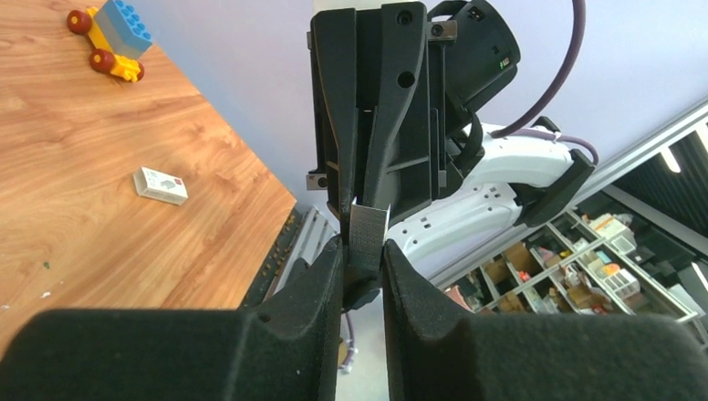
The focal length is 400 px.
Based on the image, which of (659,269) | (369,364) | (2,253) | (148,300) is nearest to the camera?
(2,253)

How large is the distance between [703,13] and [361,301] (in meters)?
0.765

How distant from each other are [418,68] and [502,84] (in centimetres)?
15.5

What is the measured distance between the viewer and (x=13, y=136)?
1.149 ft

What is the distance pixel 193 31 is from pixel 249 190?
0.328 meters

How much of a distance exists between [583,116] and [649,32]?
0.566ft

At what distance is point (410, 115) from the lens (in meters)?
0.198

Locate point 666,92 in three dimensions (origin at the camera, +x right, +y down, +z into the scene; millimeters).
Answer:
(583, -201, 708)

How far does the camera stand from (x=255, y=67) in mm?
739

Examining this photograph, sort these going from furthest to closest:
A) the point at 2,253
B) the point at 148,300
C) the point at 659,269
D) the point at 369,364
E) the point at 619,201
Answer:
the point at 619,201, the point at 659,269, the point at 369,364, the point at 148,300, the point at 2,253

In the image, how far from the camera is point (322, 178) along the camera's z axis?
0.749 feet

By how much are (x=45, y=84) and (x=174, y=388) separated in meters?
0.515

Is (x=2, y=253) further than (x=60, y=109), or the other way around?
(x=60, y=109)

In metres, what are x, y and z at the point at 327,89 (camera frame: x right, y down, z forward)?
(-0.012, -0.052, 0.183)

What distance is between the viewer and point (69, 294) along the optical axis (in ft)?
1.013

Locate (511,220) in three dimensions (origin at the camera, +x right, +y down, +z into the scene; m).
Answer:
(0.204, 0.026, 0.505)

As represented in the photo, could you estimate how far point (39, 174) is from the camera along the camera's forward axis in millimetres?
349

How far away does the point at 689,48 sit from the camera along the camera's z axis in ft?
2.224

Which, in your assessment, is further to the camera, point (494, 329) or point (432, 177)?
point (432, 177)

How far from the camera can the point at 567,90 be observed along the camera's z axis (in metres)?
0.721

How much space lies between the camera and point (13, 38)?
42.2 cm

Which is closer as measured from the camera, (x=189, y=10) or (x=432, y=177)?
(x=432, y=177)

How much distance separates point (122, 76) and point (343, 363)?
0.483 metres
